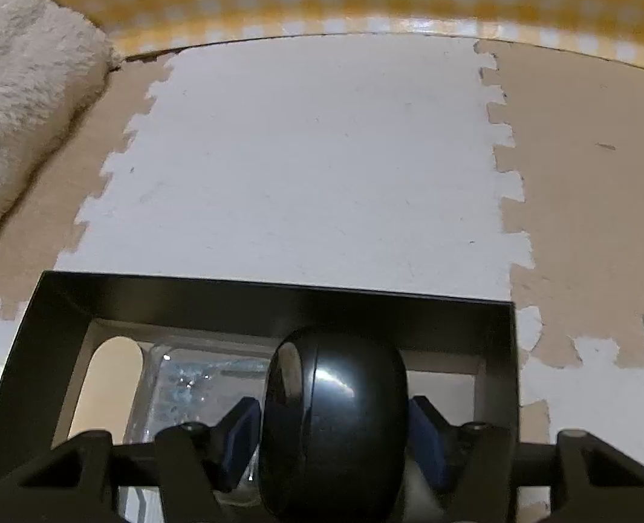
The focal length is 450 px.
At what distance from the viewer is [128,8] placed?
37.1 centimetres

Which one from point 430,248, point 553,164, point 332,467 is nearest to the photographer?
point 332,467

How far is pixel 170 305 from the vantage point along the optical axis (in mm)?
183

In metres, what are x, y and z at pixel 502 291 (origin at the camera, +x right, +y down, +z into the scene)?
(0.092, 0.015, 0.217)

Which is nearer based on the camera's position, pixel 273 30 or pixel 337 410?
pixel 337 410

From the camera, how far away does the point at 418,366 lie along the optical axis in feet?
0.625

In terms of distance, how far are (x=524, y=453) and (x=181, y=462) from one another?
0.071 meters

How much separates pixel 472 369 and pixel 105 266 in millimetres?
222

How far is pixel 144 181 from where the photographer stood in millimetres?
302

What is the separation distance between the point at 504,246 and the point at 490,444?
17.0 centimetres

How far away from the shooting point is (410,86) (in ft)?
1.046

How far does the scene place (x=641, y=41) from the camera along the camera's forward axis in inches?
11.98

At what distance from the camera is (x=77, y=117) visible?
37.2 cm

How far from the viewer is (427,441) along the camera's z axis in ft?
0.350

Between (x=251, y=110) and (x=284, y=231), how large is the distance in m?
0.125

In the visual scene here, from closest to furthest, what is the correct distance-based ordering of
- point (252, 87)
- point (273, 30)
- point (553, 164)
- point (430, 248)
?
point (430, 248), point (553, 164), point (252, 87), point (273, 30)

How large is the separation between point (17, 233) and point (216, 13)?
269 mm

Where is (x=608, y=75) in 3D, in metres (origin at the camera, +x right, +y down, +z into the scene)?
(0.247, -0.168, 0.312)

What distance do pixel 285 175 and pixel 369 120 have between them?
7.3 cm

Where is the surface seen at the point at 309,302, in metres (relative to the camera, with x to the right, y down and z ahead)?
(-0.004, 0.014, 0.158)

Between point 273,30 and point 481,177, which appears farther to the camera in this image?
point 273,30

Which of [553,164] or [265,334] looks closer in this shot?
[265,334]

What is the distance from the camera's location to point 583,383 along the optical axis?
0.183 metres
